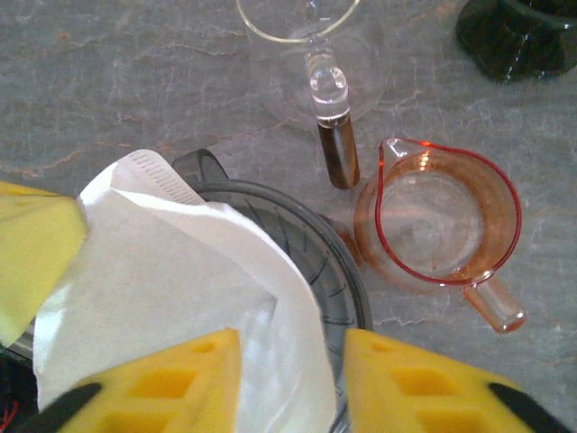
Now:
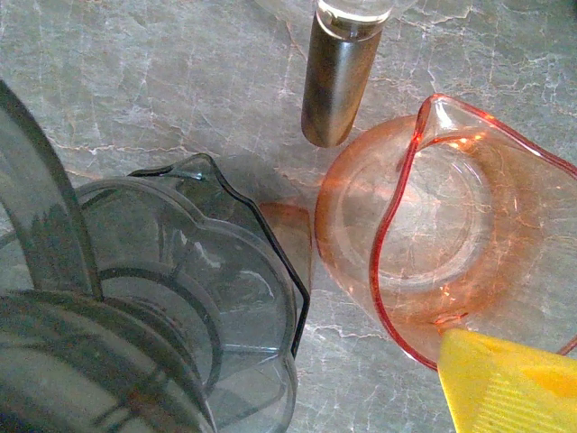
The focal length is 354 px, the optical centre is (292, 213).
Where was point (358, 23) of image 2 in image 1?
[336, 118]
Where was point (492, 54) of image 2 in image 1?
[440, 111]
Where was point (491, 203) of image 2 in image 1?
[477, 200]
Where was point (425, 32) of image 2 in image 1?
[393, 112]
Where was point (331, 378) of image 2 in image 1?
hidden
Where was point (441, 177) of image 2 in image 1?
[435, 192]
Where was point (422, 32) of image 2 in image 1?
[392, 112]
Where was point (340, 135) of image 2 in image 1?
[352, 179]
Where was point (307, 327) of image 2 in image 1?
[375, 322]
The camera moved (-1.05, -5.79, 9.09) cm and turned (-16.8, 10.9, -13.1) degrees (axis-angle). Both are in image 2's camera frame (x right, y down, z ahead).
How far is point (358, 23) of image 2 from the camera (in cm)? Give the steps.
Same point in image 1: (336, 118)
Lens distortion: small
Corrected for the turn = (336, 118) rotated by (16.8, -10.9, 13.1) degrees = (305, 3)
Parallax in x = 305 - 358 = -53 px
Pixels from centre = 305 - 292 = 13 px
Depth = (focal length * move right - pixels from centre * move ahead) / parallax = (354 * (-1.05) - 13 * 9.09) / (-53) = (-371.7 - 118.17) / (-53) = -489.87 / (-53) = 9.2 cm
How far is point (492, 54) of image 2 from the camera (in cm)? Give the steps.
Same point in image 1: (440, 111)
Lens distortion: small
Corrected for the turn = (440, 111) rotated by (16.8, -10.9, 13.1) degrees = (411, 30)
Parallax in x = 411 - 492 = -81 px
Pixels from centre = 411 - 292 = 119 px
Depth = (focal length * move right - pixels from centre * move ahead) / parallax = (354 * (-1.05) - 119 * 9.09) / (-81) = (-371.7 - 1081.71) / (-81) = -1453.41 / (-81) = 17.9 cm
